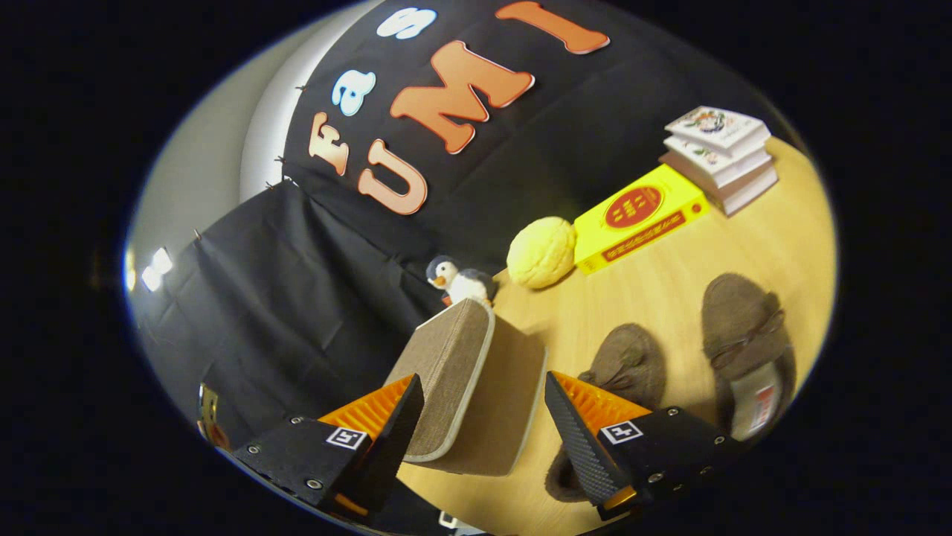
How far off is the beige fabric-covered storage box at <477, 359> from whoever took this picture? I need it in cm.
27.0 centimetres.
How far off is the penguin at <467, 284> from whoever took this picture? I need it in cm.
67.9 centimetres.
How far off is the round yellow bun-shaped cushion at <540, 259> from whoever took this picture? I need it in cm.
47.0 centimetres.
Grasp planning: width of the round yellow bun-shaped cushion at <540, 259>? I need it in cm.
13.7 centimetres.
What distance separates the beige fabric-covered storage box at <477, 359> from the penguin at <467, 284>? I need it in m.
0.421 metres.
